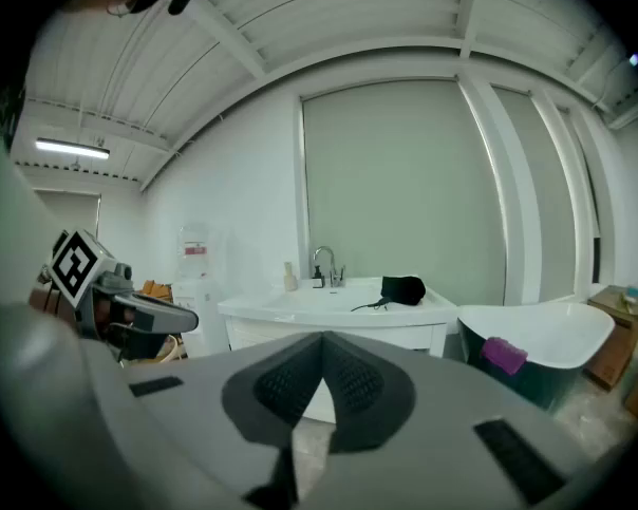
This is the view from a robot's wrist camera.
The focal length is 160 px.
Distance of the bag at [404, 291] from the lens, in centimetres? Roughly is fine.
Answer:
61
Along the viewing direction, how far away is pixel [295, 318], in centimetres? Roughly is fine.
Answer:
59
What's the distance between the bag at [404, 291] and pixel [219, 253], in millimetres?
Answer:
1562
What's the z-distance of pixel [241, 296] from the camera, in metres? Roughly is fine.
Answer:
0.88
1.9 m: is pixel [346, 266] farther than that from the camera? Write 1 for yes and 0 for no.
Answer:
0
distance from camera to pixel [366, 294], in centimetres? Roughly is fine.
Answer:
89
